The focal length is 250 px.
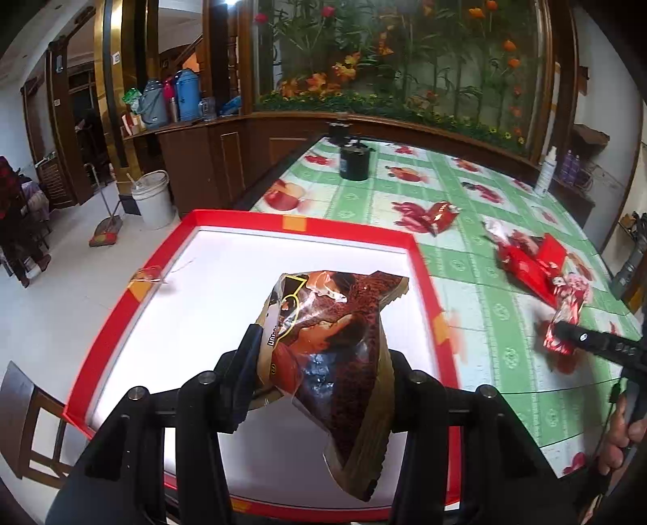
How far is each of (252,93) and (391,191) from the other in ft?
4.12

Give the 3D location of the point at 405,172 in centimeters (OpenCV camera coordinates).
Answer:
(20.3, -19.9, 48.4)

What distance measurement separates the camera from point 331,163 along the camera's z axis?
498 millimetres

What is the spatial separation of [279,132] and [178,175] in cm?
73.5

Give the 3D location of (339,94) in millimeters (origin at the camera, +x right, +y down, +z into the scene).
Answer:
(154, -935, 1132)

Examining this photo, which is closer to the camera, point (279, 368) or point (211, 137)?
point (279, 368)

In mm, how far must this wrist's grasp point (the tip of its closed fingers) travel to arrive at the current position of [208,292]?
122

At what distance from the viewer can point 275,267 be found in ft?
0.79

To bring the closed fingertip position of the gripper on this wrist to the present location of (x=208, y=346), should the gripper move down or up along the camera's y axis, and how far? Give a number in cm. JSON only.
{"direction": "down", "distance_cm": 2.7}

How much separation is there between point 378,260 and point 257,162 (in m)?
1.39

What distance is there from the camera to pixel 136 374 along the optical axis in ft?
0.46

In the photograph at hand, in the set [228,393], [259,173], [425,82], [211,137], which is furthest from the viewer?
[259,173]

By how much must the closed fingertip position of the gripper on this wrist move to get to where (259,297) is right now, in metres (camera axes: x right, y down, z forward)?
(-0.045, -0.007, 0.082)

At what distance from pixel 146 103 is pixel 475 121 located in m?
2.02

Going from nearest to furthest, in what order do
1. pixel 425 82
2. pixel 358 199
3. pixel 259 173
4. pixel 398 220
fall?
pixel 398 220 → pixel 358 199 → pixel 425 82 → pixel 259 173

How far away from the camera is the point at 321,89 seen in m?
1.11

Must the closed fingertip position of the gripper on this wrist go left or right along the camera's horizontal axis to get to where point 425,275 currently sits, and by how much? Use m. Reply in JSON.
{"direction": "right", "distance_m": 0.108}

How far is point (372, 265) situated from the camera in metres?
0.25

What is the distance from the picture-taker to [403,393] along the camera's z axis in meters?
0.07

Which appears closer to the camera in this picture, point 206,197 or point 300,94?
point 300,94

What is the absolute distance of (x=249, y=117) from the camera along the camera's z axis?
122.9cm

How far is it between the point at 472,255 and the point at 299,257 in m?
0.23

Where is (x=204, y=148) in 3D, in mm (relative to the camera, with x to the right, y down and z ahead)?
(-630, -686, 1263)

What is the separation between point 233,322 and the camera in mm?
191

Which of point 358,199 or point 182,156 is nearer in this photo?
point 358,199

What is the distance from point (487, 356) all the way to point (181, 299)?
0.28 m

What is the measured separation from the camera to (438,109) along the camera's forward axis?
1.05 metres
